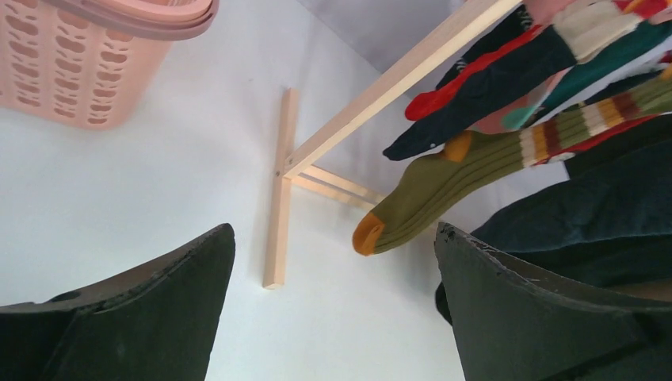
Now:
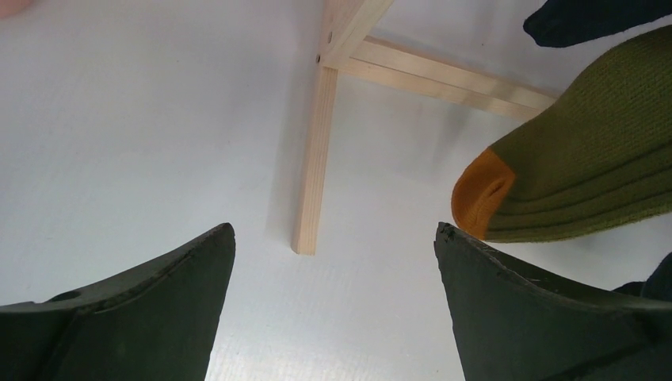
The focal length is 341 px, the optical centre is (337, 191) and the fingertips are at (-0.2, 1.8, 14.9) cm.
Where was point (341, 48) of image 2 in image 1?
[298, 167]
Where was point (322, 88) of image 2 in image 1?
[283, 188]
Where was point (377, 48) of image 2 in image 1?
[313, 168]
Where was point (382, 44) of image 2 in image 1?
[316, 167]
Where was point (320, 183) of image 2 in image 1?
[285, 239]
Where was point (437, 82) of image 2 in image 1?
[337, 189]
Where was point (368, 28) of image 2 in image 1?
[317, 156]
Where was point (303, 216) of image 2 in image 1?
[276, 258]
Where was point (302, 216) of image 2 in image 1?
[276, 258]
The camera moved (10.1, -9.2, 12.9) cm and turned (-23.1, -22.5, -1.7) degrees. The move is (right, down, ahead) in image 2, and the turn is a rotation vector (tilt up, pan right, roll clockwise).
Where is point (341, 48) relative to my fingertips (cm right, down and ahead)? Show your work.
Match in image 1: (298, 167)
Lens distortion: small
Corrected for the turn = (298, 167) rotated by (23.1, 22.5, 1.7) degrees = (444, 11)
Shift in x = 444 - 341 = 103 px
Pixels from centre = 444 - 337 = 107 px
Depth = (focal length * move right - pixels from centre * move ahead) / shift = (341 * 10.1 - 107 * 12.9) / 103 = (3444.1 - 1380.3) / 103 = 2063.8 / 103 = 20.0 cm
Right of the camera = (x - centre x) * depth / focal length = (341 - 337) * 20.0 / 341 = 0.2 cm
Down from the camera = (y - centre y) * depth / focal length = (48 - 191) * 20.0 / 341 = -8.4 cm
Offset = (right, down, depth) - fingertips = (0.2, -8.4, 20.0) - (-0.2, 1.8, 14.9) = (0.4, -10.2, 5.1) cm
If I closed now, would that point be between the fingertips? no
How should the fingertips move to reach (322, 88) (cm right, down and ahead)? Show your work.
Match in image 1: (283, 188)
Lens distortion: small
Corrected for the turn = (283, 188) rotated by (23.1, 22.5, 1.7) degrees = (425, 39)
Shift in x = 425 - 322 = 103 px
Pixels from centre = 425 - 337 = 88 px
Depth = (focal length * move right - pixels from centre * move ahead) / shift = (341 * 10.1 - 88 * 12.9) / 103 = (3444.1 - 1135.2) / 103 = 2308.9 / 103 = 22.4 cm
Right of the camera = (x - centre x) * depth / focal length = (322 - 337) * 22.4 / 341 = -1.0 cm
Down from the camera = (y - centre y) * depth / focal length = (88 - 191) * 22.4 / 341 = -6.8 cm
Offset = (right, down, depth) - fingertips = (-1.0, -6.8, 22.4) - (-0.2, 1.8, 14.9) = (-0.8, -8.6, 7.5) cm
If I closed now, would that point be between the fingertips? no
